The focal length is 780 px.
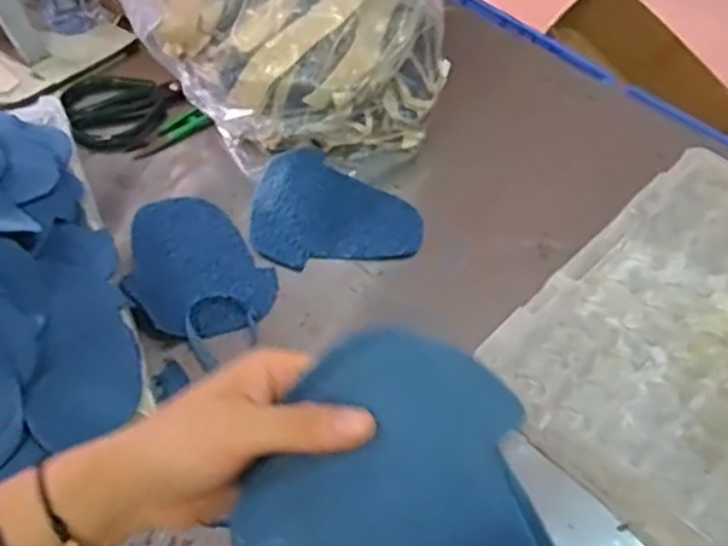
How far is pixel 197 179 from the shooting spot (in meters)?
0.77

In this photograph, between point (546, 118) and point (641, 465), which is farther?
point (546, 118)

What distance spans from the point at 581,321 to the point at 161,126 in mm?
461

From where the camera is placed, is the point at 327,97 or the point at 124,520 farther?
the point at 327,97

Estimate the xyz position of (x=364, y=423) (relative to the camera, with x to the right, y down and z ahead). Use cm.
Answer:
(0.0, 6.1, 31.4)

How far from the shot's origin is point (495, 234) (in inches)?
35.23

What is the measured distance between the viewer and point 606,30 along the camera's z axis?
6.869 feet

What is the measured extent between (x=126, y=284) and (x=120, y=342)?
0.295 ft

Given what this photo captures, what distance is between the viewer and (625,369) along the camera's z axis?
623 mm

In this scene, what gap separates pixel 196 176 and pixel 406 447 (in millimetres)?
524

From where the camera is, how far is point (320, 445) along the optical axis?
31.3cm

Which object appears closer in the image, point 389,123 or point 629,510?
point 629,510

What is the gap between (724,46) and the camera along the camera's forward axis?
102.77 inches

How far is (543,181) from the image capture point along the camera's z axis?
2.944ft

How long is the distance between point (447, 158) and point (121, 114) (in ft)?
1.17

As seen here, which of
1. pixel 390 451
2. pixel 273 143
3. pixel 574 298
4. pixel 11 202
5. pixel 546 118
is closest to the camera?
pixel 390 451

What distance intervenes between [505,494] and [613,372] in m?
0.35

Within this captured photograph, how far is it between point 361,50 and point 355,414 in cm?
48.4

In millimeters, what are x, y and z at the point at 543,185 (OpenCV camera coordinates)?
(206, -100, 898)

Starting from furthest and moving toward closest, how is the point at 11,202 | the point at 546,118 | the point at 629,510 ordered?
the point at 546,118 → the point at 11,202 → the point at 629,510

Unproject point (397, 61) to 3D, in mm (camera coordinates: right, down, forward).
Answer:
(32, -205, 751)

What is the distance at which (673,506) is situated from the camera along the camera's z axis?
0.53 meters

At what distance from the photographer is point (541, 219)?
90.4cm
